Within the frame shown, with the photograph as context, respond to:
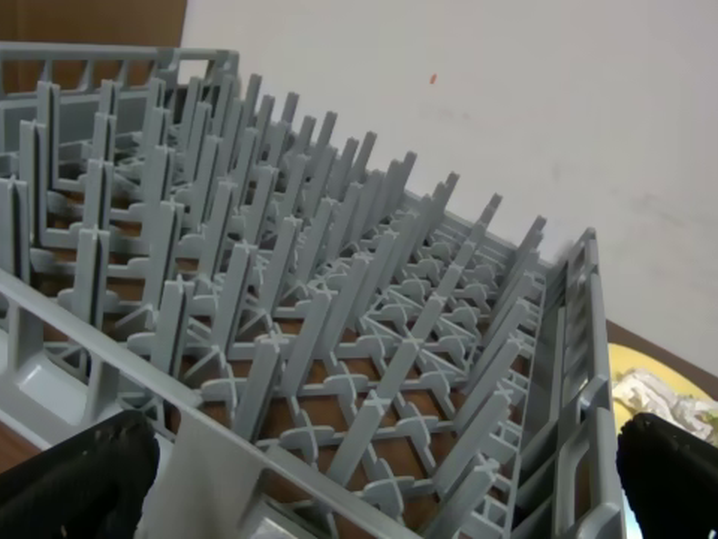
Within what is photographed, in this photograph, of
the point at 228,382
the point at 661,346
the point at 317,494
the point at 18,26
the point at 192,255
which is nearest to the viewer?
the point at 317,494

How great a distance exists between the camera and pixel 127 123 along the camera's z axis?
494 millimetres

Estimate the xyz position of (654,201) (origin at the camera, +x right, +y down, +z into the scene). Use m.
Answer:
(0.327, -0.075, 0.520)

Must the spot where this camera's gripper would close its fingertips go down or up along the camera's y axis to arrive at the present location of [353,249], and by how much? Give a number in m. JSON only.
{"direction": "up", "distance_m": 0.054}

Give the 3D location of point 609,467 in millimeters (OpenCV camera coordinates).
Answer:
(113, 90, 213)

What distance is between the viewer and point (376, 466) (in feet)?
0.892

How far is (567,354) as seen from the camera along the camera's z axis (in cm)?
35.0

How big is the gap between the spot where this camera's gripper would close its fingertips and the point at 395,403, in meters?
0.238

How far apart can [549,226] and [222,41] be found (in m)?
0.490

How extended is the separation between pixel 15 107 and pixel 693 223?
0.653 metres

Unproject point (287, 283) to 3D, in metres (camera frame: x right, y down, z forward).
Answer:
(-0.056, 0.011, 0.388)

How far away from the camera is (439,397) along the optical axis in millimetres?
345

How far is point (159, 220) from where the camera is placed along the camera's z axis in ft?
0.941

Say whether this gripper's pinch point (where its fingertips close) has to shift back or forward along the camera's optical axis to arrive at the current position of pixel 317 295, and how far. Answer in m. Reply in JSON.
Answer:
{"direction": "forward", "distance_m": 0.167}

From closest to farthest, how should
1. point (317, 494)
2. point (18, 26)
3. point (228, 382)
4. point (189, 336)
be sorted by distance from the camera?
point (317, 494), point (228, 382), point (189, 336), point (18, 26)

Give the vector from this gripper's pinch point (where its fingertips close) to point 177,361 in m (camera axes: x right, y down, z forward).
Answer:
(-0.097, 0.013, 0.158)

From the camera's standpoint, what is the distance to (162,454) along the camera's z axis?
187 mm

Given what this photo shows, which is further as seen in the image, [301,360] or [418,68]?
[418,68]

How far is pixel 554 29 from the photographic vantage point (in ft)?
1.661

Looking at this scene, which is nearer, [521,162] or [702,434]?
[702,434]

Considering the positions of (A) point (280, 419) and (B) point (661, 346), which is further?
(B) point (661, 346)

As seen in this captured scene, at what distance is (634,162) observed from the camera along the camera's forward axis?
20.31 inches

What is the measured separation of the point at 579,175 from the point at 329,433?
16.80 inches

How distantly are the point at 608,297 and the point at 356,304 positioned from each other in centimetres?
35.9

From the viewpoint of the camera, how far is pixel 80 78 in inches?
17.67

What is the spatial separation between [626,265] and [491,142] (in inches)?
8.42

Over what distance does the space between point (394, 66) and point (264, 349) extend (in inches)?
18.35
